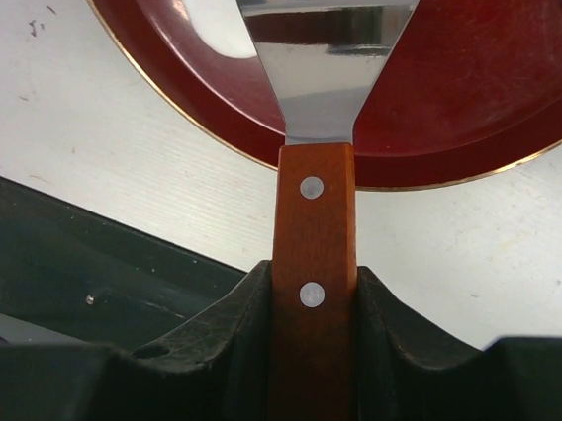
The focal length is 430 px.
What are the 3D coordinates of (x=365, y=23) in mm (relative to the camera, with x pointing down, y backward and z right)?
(-62, -140, 28)

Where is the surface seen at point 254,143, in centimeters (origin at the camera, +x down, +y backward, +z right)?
(-3.8, -24.6, -1.4)

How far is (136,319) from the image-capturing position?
0.358 meters

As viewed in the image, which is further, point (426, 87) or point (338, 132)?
point (426, 87)

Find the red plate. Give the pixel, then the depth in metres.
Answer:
[499,89], 0.219 metres

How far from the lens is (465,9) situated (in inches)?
8.00

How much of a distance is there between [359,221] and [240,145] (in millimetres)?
94

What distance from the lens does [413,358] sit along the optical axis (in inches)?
2.55

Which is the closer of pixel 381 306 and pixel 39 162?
pixel 381 306

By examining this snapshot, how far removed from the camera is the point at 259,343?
0.095 m

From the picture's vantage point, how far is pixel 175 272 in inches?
12.88

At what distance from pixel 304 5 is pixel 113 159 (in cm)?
18.8

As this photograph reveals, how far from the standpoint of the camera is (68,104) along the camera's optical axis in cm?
27.1

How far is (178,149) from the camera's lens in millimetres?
274

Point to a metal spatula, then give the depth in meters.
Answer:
[316, 128], 0.146 meters

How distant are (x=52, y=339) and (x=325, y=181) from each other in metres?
0.352

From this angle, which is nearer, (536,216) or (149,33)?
(149,33)

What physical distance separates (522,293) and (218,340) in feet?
0.925

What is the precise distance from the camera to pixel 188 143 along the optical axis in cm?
27.2
